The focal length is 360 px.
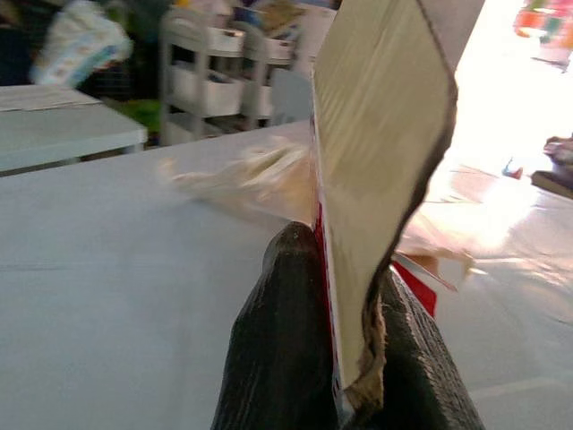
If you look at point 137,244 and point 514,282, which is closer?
point 137,244

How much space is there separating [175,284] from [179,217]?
0.070 metres

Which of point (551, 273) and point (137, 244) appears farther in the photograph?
point (551, 273)

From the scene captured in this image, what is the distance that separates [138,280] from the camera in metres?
0.198

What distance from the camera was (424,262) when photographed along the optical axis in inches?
11.26

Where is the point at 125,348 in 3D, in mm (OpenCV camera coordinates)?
(-71, 62, 161)

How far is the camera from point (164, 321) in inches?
7.02

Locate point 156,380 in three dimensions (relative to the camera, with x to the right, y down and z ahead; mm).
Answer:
(-54, 71, 151)

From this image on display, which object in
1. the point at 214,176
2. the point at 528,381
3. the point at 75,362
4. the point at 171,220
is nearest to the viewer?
the point at 75,362

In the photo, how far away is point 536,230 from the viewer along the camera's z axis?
16.06 inches

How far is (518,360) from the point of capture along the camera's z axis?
0.212 m

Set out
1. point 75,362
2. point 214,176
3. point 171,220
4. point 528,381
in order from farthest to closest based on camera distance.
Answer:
point 214,176
point 171,220
point 528,381
point 75,362

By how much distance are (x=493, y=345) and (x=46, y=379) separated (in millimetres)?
231

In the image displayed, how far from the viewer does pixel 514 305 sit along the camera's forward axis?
0.866 ft

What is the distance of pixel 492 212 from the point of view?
430 millimetres

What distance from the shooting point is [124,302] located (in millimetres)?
183

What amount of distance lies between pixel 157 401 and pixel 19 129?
1.058 meters

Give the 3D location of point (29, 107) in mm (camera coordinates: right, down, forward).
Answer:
(-756, -297, 1078)

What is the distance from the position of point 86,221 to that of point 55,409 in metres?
0.127

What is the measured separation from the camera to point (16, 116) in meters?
1.003

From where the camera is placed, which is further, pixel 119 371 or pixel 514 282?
pixel 514 282

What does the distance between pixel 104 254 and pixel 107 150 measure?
930 mm

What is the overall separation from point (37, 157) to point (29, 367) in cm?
91.1
